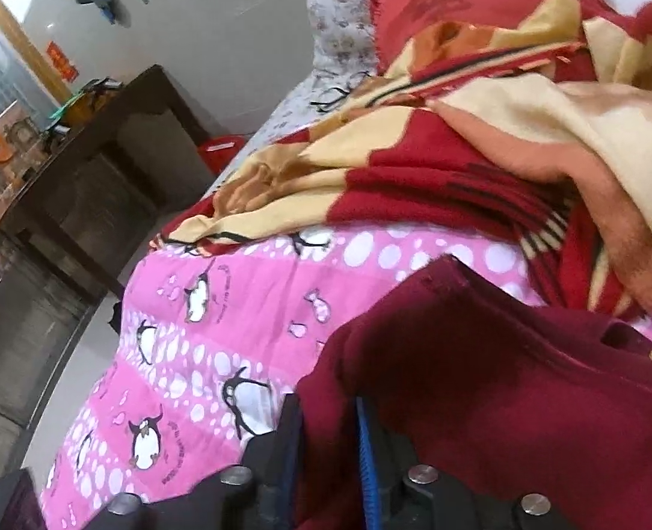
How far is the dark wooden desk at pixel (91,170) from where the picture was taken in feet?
~6.1 ft
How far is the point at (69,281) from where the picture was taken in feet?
~5.7 ft
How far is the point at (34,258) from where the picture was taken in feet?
~5.2 ft
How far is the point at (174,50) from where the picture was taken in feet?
~4.2 ft
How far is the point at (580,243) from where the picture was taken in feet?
~0.5 ft
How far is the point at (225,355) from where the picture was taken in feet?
~0.8 ft
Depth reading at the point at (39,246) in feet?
~5.1 ft
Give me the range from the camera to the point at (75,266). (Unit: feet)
~5.8 ft
